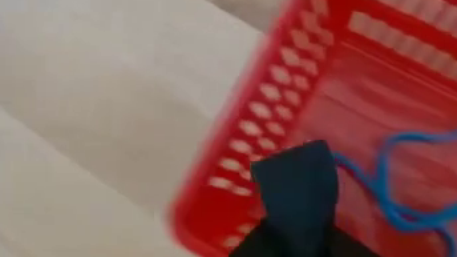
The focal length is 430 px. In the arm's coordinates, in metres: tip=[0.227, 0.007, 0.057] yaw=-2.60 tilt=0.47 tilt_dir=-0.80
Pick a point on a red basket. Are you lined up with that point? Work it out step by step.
Red basket: at (233, 193)
Going straight down, the gripper lands at: (303, 226)
Gap right in the image ≈ -0.025 m
Gap up in the image ≈ 0.014 m
Image right, in the arm's axes = (cos(yaw), sin(yaw)) = (cos(-2.60), sin(-2.60)) = (-0.857, -0.516)
Image up, in the arm's axes = (-sin(yaw), cos(yaw)) = (0.516, -0.857)
Move = gap right * image right + gap up * image up = -0.025 * (-0.857, -0.516) + 0.014 * (0.516, -0.857) = (0.029, 0.001) m
New position = tip + move = (0.227, 0.007) + (0.029, 0.001) = (0.256, 0.008) m
Length of the move = sqrt(0.029^2 + 0.001^2) = 0.029 m
Lined up (within 0.02 m)? 0.029 >= 0.02, so no
